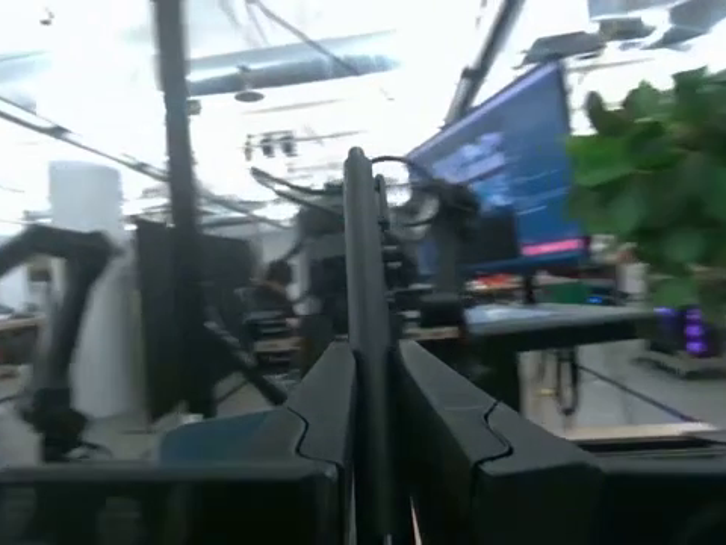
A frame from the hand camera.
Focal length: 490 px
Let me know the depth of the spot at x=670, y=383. around 416.5 cm
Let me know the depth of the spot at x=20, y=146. around 390.7 cm
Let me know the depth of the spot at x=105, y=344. around 413.5 cm
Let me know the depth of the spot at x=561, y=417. around 155.5 cm
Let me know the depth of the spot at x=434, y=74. around 406.5 cm
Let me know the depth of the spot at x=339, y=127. around 447.5 cm
